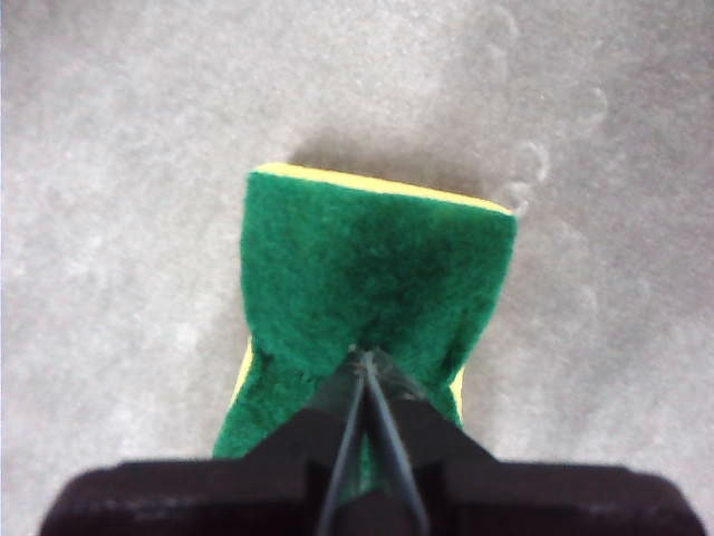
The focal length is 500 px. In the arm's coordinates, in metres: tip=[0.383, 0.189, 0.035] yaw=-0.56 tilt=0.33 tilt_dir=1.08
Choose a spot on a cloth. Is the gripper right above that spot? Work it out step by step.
Cloth: at (379, 262)
Where the gripper would land: (366, 345)
Gap right in the image: about 0.003 m
Gap up in the image: about 0.027 m
Image right, in the arm's axes = (cos(yaw), sin(yaw)) = (cos(-0.56), sin(-0.56)) = (0.847, -0.531)
Image up, in the arm's axes = (-sin(yaw), cos(yaw)) = (0.531, 0.847)
Move = gap right * image right + gap up * image up = 0.003 * (0.847, -0.531) + 0.027 * (0.531, 0.847) = (0.017, 0.021) m
Goal = tip + move = (0.383, 0.189) + (0.017, 0.021) = (0.400, 0.210) m
Distance to move = sqrt(0.017^2 + 0.021^2) = 0.027 m
Lined up (within 0.02 m)? 0.027 >= 0.02, so no
